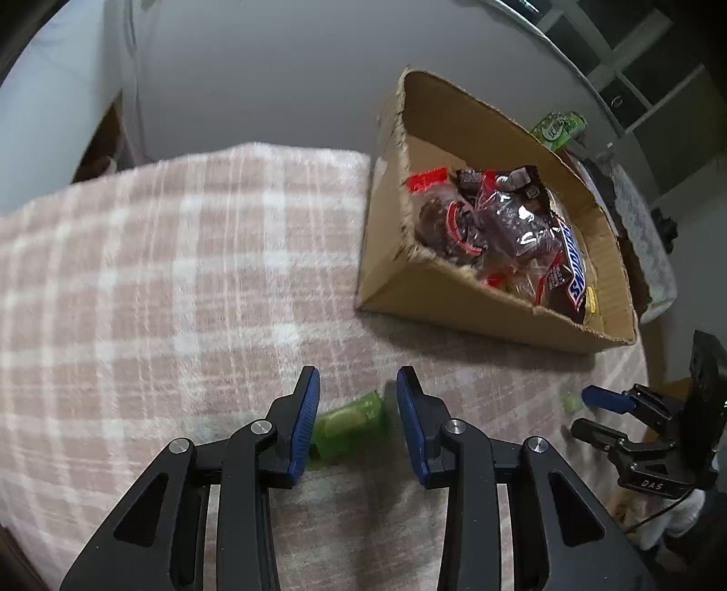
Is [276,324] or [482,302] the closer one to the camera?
[482,302]

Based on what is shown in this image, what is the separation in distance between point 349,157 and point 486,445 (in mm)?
189

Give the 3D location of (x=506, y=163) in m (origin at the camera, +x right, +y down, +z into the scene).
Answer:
(0.137, -0.128, 0.209)

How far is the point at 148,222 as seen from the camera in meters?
0.118

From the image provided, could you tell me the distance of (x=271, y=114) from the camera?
0.500m

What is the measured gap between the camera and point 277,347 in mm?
126

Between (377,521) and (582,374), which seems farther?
(582,374)

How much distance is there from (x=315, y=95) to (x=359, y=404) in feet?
2.022

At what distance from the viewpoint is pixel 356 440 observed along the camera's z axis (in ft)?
0.405

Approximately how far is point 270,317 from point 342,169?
4.34 inches

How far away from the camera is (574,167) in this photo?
57.1cm

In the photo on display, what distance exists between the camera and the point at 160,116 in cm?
38.5

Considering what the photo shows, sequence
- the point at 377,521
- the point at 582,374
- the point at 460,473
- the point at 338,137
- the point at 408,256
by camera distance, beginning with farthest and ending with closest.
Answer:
the point at 338,137
the point at 582,374
the point at 377,521
the point at 408,256
the point at 460,473

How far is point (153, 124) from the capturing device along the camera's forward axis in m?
0.395

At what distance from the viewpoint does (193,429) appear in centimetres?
10.1

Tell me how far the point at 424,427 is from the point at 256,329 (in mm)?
87

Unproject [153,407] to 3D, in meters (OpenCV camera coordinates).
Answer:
(-0.094, 0.049, 0.097)

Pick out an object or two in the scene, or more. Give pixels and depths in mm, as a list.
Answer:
- plaid-covered desk (181,282): 118 mm
- green snack packet (350,423): 120 mm
